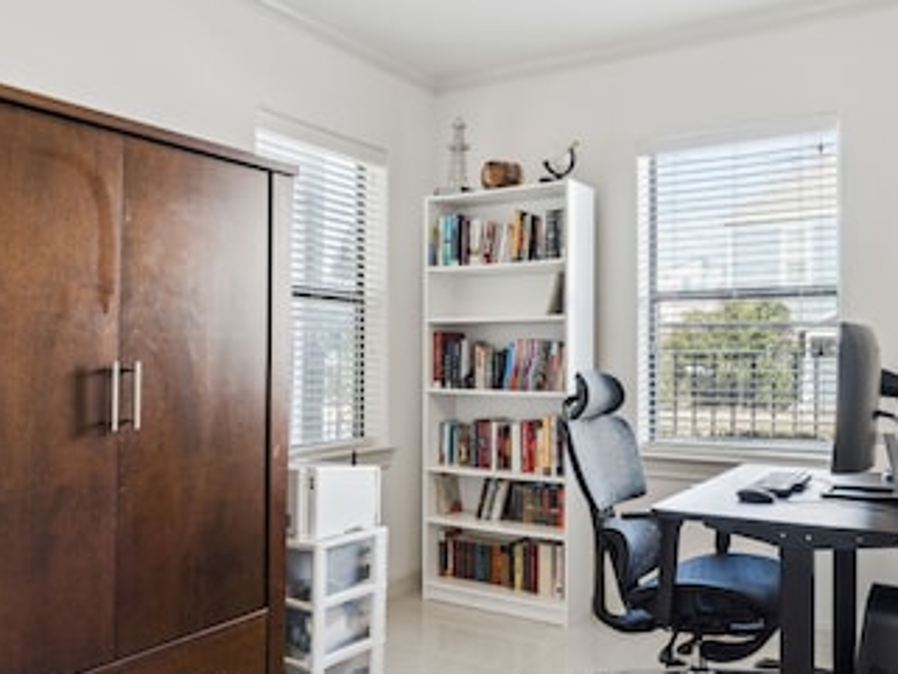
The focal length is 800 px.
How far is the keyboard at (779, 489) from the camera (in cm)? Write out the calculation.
Edge pixels: (737, 496), (812, 477)
Actual size ≈ 25.7 cm
Apparent size = √((812 − 737)² + (496 − 477)²) = 77 px
Depth = focal length × actual size / apparent size = 800 × 25.7 / 77 = 267.0 cm
